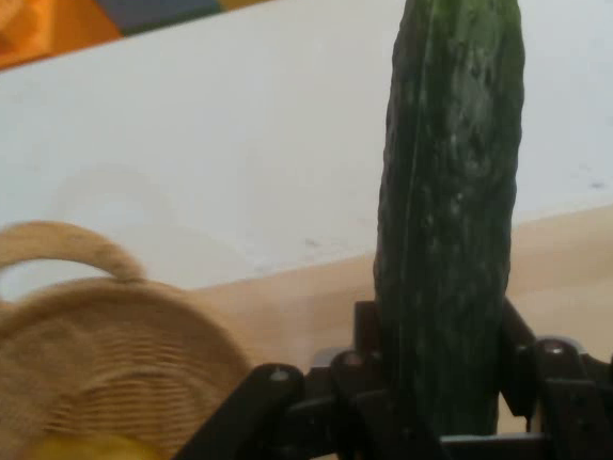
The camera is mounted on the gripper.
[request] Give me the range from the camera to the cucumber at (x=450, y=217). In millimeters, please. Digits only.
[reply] 142
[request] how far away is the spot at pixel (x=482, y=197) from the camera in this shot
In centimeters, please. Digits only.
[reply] 14
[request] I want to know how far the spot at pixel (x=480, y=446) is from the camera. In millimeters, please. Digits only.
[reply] 111
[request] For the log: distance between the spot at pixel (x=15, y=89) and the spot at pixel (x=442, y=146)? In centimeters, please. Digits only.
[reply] 56
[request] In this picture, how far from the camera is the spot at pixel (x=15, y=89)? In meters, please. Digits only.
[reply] 0.60
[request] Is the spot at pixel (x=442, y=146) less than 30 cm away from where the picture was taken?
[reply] yes
